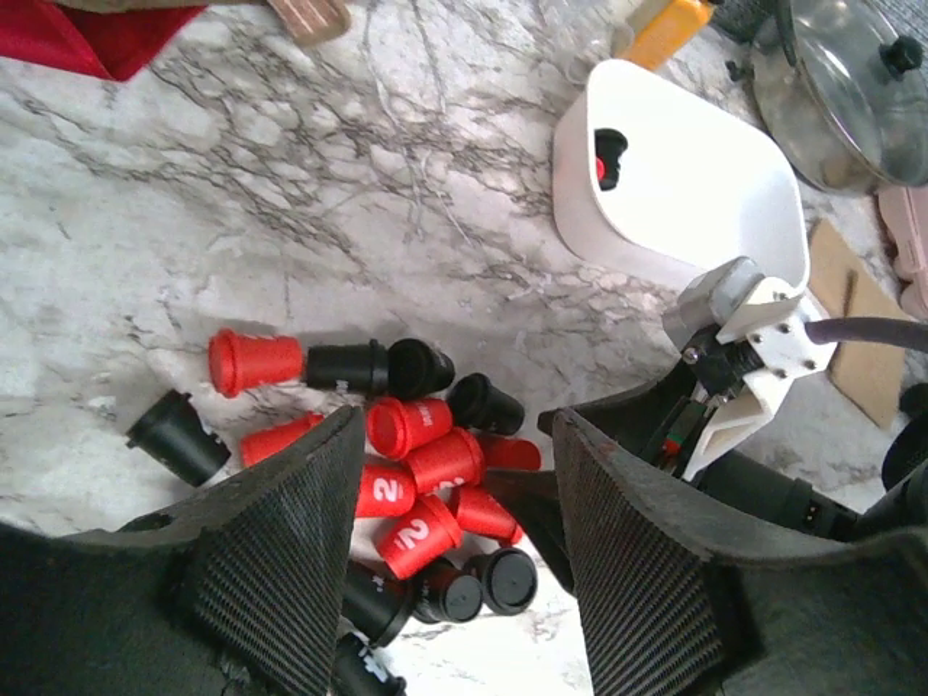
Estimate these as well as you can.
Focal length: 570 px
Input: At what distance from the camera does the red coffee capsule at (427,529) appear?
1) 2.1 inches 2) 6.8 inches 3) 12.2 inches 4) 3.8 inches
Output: 3
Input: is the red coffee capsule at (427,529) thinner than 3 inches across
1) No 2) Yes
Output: 2
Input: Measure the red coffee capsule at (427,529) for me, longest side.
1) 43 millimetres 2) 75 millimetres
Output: 1
